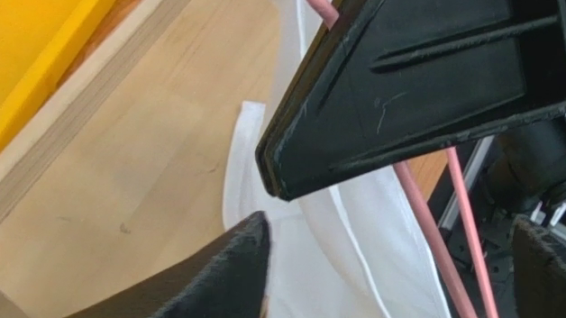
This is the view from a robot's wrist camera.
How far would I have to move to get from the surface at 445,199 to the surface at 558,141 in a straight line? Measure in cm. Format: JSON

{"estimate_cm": 15.3}

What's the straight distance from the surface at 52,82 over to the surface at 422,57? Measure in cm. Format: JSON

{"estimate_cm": 47.4}

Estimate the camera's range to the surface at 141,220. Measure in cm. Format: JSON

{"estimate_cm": 53.5}

